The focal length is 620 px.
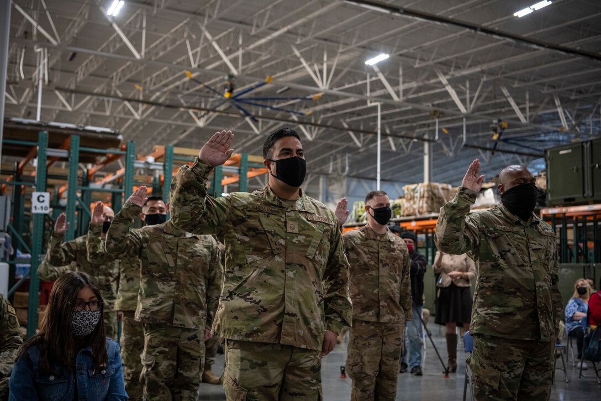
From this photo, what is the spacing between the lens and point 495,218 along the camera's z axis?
397cm

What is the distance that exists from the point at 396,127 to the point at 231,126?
7.35 m

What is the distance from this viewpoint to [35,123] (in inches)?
337

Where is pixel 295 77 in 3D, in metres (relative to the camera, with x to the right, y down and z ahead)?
(-0.18, -4.25, 21.31)

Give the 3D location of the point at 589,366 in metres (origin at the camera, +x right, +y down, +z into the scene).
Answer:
(4.32, 2.48, 9.23)

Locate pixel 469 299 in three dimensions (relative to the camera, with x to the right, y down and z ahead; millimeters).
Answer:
(2317, 1353, 8453)

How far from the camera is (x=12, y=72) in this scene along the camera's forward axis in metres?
21.1

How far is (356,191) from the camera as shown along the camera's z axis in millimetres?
36281

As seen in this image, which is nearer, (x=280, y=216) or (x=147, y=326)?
(x=280, y=216)

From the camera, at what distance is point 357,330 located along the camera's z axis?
16.7 ft

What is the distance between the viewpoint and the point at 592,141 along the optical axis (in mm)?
10352

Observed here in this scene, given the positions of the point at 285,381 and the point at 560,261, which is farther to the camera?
the point at 560,261

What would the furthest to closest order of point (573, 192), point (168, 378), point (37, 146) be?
point (573, 192) → point (37, 146) → point (168, 378)

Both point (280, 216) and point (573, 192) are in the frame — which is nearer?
point (280, 216)

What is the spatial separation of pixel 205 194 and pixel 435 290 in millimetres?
13238

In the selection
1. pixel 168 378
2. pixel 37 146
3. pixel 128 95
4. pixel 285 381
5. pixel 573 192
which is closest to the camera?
pixel 285 381

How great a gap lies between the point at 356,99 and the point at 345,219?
18556 millimetres

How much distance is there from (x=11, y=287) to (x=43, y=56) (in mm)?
10720

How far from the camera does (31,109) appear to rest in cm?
2584

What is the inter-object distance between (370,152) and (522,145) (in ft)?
33.2

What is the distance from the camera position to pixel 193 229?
2.92 meters

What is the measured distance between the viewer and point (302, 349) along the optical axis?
9.64 ft

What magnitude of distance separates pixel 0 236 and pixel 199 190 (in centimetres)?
283
